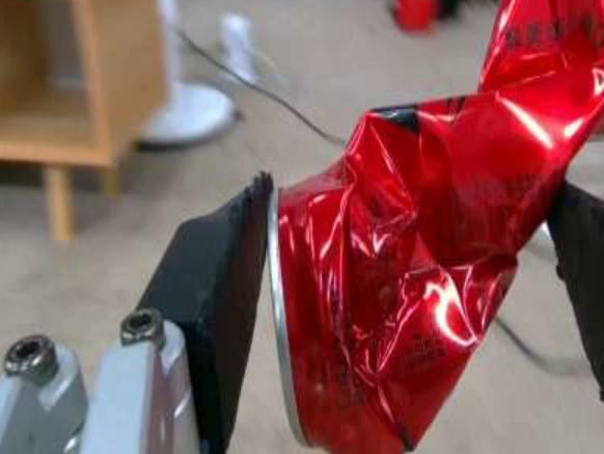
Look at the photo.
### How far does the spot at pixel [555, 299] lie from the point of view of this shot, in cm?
83.8 cm

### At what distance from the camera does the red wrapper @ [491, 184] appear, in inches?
4.2 in

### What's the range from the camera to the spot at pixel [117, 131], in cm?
117.7 cm

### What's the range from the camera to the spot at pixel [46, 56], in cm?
134.3 cm

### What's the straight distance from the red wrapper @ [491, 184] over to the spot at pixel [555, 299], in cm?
83.9 cm

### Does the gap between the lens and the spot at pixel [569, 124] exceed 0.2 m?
nope

